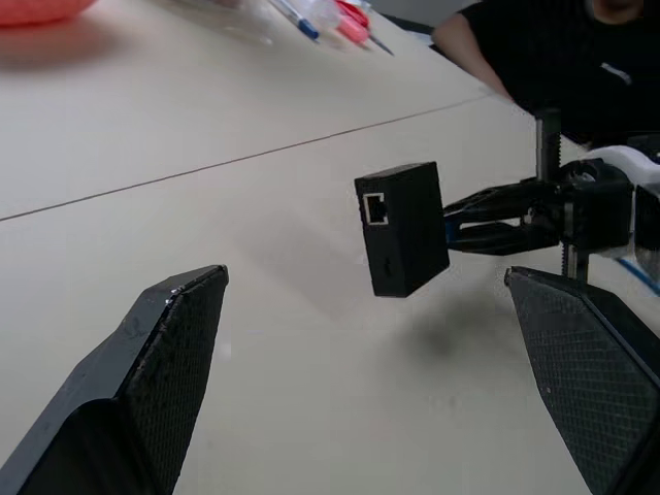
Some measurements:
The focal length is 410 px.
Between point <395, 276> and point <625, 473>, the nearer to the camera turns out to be point <625, 473>.
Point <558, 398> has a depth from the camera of seventy-eight millimetres.
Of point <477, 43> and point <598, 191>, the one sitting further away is point <477, 43>.
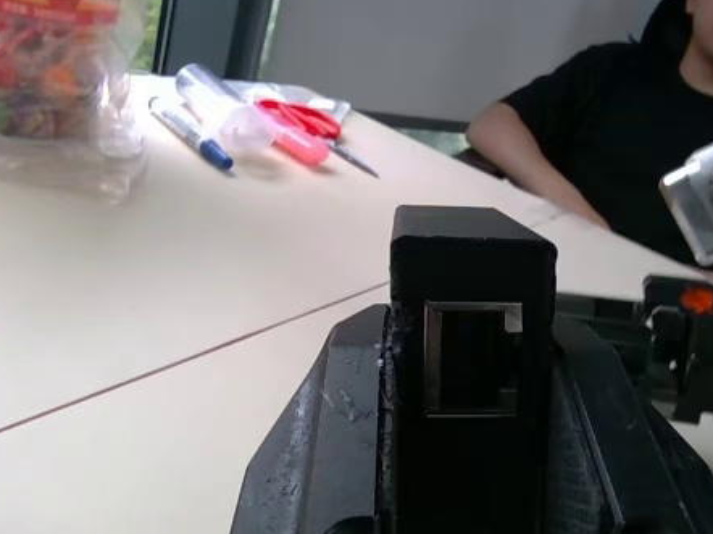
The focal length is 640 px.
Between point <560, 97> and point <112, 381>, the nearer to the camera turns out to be point <112, 381>.
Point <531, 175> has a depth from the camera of nine hundred fifty-four millimetres.
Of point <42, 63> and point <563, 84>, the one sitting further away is point <563, 84>.
